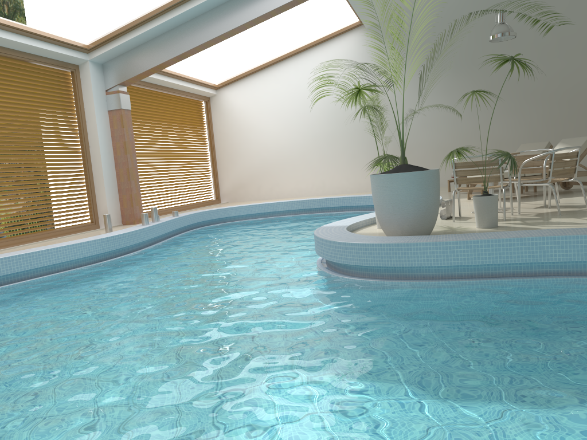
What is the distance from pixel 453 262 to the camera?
4.11 metres

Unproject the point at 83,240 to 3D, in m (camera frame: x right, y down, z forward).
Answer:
(-2.82, 0.27, 6.83)

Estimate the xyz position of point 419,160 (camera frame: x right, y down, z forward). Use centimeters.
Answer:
(320, -152, 1288)

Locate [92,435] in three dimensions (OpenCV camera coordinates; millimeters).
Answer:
(-838, 896, 2115)

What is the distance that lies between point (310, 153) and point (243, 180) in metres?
2.10

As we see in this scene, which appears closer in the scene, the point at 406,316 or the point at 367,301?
the point at 406,316

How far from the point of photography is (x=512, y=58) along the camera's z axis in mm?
4723

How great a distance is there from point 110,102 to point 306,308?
24.3ft

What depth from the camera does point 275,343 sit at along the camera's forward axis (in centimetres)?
304

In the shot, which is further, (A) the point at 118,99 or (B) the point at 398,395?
(A) the point at 118,99

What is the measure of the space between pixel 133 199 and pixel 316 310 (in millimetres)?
6952

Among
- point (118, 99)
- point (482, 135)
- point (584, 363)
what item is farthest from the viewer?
point (482, 135)

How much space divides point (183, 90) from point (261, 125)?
228 cm

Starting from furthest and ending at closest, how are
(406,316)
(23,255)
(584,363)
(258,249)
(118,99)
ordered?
(118,99)
(258,249)
(23,255)
(406,316)
(584,363)

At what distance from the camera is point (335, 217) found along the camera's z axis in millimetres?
10059

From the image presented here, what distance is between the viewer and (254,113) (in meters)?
14.0

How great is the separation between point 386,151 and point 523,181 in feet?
22.0

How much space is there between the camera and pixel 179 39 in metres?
9.03

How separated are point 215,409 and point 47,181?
769 centimetres

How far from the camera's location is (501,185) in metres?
5.62

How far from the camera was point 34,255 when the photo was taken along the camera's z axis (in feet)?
20.0

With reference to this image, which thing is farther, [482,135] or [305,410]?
[482,135]

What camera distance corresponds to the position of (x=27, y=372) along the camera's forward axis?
2.93 meters
